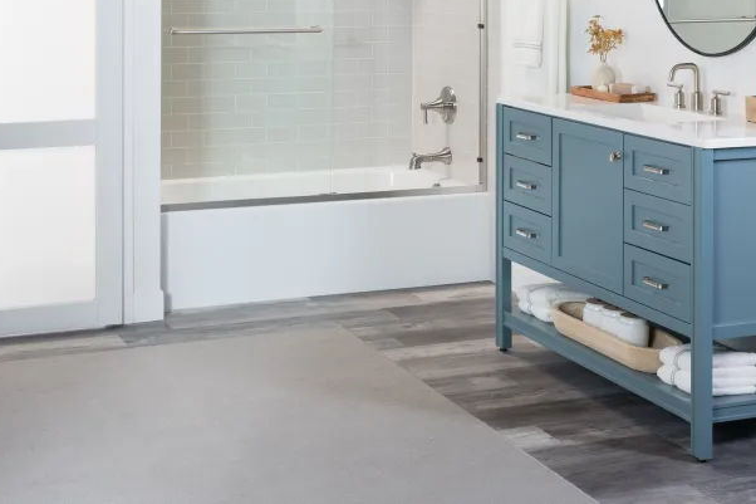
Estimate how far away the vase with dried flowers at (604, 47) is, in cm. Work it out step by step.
Edges: (607, 27), (595, 88)
Physical size ≈ 21.6 cm
Size in pixels = √((607 − 595)² + (88 − 27)²) = 62 px
Focal length ≈ 1250 px
Depth = focal length × physical size / size in pixels = 1250 × 21.6 / 62 = 435.5 cm
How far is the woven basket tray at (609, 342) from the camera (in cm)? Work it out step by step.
Edges: (554, 305), (677, 345)
Physical size ≈ 37.7 cm
Size in pixels = √((677 − 554)² + (345 − 305)²) = 129 px
Depth = focal length × physical size / size in pixels = 1250 × 37.7 / 129 = 365.3 cm
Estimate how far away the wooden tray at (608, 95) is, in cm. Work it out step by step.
Edges: (569, 91), (656, 99)
Physical size ≈ 28.7 cm
Size in pixels = √((656 − 569)² + (99 − 91)²) = 87 px
Depth = focal length × physical size / size in pixels = 1250 × 28.7 / 87 = 412.4 cm
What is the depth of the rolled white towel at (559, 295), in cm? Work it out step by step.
Edges: (538, 319), (581, 291)
Physical size ≈ 16.8 cm
Size in pixels = √((581 − 538)² + (319 − 291)²) = 51 px
Depth = focal length × physical size / size in pixels = 1250 × 16.8 / 51 = 411.8 cm
